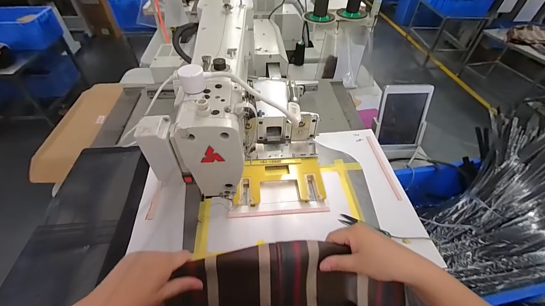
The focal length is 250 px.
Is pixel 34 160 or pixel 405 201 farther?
pixel 34 160

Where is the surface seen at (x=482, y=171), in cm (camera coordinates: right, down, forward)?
(60.8, 5.4, 71.4)

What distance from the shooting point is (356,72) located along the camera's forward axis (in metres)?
1.097

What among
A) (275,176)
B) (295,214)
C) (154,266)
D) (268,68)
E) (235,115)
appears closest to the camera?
(154,266)

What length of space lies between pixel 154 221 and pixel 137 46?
1.844 metres

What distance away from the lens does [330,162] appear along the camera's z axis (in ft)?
2.112

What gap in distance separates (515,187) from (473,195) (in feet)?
0.298

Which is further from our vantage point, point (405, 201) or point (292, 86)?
point (292, 86)

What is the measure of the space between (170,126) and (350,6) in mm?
851

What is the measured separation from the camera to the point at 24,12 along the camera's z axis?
1781 mm

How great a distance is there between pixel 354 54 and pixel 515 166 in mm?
680

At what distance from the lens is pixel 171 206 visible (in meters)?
0.550

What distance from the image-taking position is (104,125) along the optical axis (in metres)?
0.754

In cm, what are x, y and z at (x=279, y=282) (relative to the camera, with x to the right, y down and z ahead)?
(0.9, 17.4, 33.1)

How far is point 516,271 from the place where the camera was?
1.892ft

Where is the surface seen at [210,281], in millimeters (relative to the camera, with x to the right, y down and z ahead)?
(-83, 171, 330)

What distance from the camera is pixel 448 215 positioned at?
69.0cm

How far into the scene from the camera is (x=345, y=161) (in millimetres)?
639

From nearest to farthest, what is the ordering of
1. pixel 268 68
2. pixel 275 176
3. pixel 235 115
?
pixel 235 115 < pixel 275 176 < pixel 268 68

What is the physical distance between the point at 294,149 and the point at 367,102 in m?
0.550

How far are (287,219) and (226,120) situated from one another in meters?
0.277

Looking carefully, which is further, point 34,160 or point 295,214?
point 34,160

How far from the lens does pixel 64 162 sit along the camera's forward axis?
70.4 centimetres
